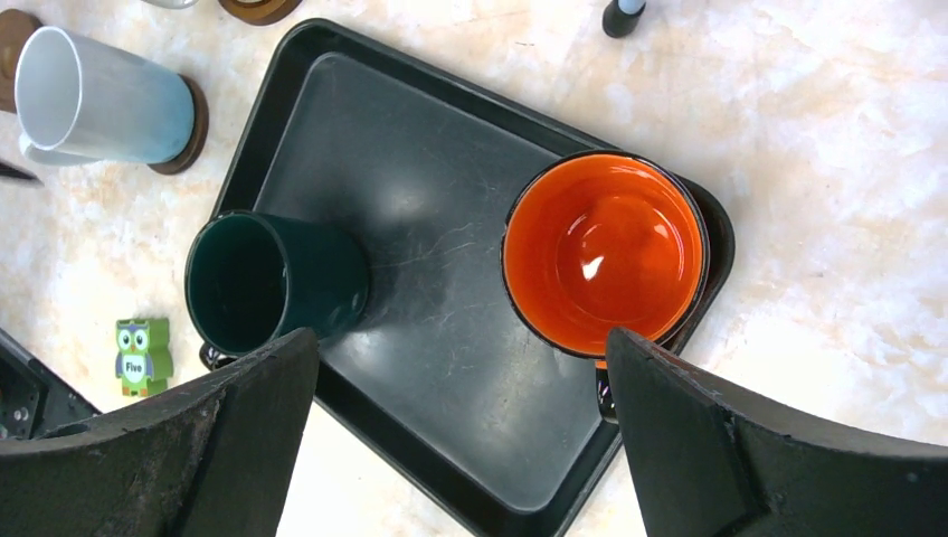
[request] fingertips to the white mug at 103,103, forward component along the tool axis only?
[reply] Approx. 23.6 centimeters.
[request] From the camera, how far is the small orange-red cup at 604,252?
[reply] Approx. 28.0 centimeters.
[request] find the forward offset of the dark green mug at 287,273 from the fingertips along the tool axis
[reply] Approx. 9.5 centimeters.
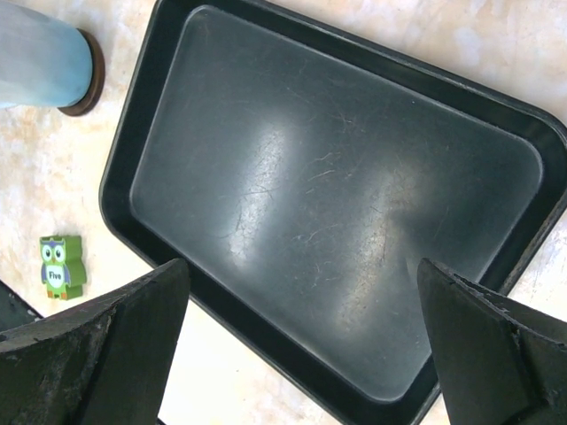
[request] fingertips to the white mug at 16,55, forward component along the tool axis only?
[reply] Approx. 23.0 centimeters.
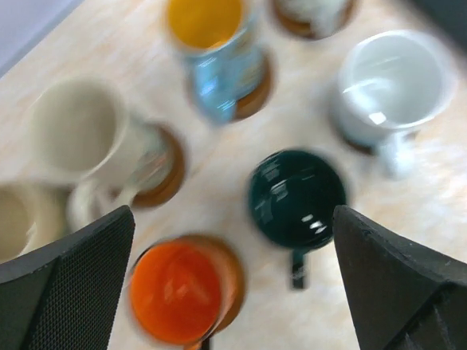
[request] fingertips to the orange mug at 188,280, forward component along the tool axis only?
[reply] Approx. 6.8 centimeters.
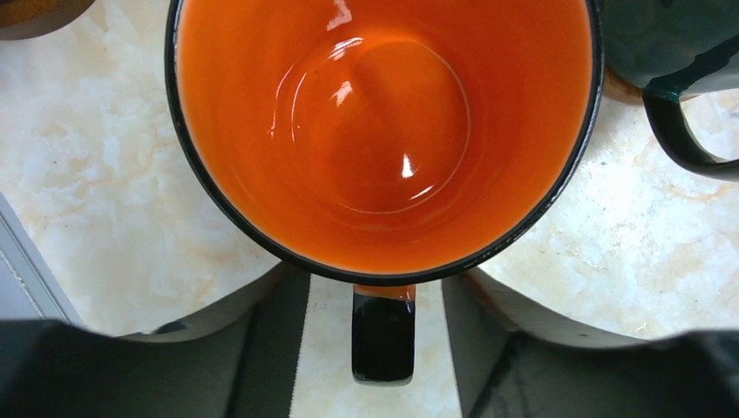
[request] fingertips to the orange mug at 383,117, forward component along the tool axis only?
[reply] Approx. 4.4 centimeters.
